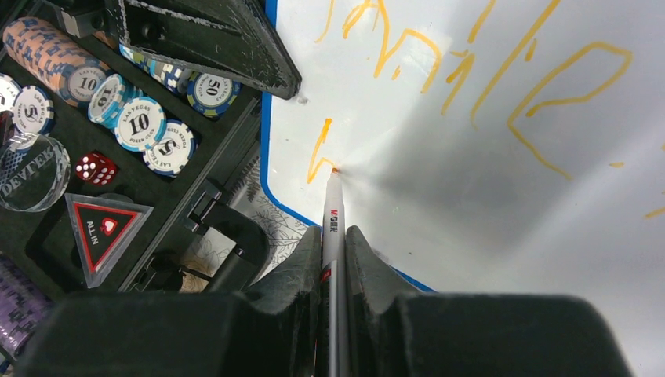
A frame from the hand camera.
If I'm looking through this camera, how far away is the point at (87, 221)? Answer: 240 mm
Does the camera see the point at (219, 28) from a shorter distance than the point at (162, 126)? Yes or no? Answer: yes
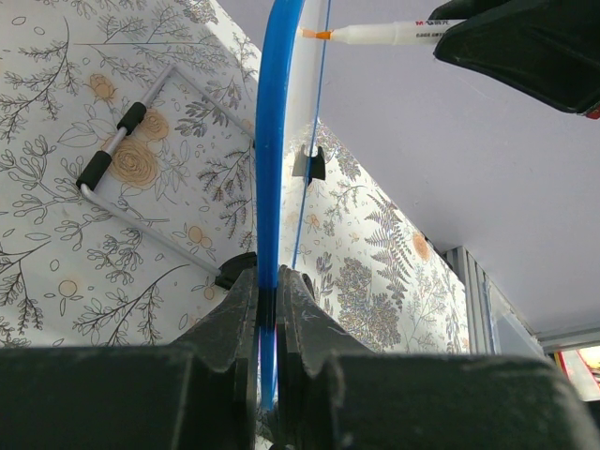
If I'm looking through this camera, how far away is the point at (445, 273)? Answer: 587 mm
Does the camera see the point at (258, 307) from a shorter distance than the point at (382, 202)? Yes or no? Answer: yes
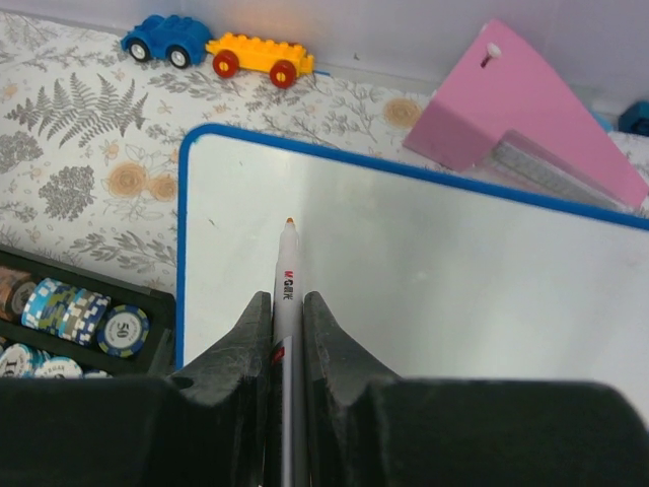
If I'm looking through this camera, how far away is the point at (294, 433)? Answer: 89 mm
Does the camera see the point at (454, 219) from a shorter distance than the point at (154, 60)? Yes or no? Answer: yes
